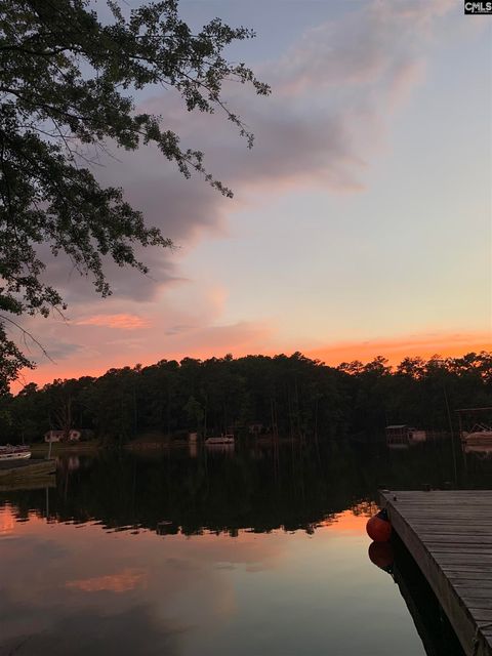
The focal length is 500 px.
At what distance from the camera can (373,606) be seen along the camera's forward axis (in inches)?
452

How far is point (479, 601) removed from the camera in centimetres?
734

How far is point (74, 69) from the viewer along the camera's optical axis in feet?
30.7

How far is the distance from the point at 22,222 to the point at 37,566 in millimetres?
11488

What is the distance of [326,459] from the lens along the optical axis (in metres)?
57.5

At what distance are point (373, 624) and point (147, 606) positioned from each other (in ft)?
17.2

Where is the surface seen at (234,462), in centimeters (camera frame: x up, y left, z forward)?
(-1507, 132, 5619)

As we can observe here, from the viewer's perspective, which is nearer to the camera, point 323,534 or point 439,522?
point 439,522

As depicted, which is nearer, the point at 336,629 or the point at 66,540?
the point at 336,629

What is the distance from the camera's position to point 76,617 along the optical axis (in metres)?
11.4

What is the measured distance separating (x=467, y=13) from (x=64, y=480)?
43.4 meters

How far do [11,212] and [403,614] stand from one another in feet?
38.8

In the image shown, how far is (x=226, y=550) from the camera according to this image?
55.7 feet

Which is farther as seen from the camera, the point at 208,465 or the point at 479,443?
the point at 479,443

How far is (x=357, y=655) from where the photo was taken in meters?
9.02

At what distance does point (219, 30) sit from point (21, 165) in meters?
4.46

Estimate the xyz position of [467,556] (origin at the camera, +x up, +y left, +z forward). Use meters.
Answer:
(-4.44, -4.32, 9.78)

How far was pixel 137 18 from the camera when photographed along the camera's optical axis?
8102 millimetres

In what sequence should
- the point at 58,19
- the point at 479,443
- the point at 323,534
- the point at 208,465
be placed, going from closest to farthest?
the point at 58,19 < the point at 323,534 < the point at 208,465 < the point at 479,443

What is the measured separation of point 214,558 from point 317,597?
4.86 meters

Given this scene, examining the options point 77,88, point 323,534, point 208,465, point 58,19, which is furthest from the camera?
point 208,465

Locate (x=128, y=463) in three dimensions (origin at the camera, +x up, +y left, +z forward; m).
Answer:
(-17.13, 14.81, 63.41)

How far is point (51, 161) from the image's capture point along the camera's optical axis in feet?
31.9
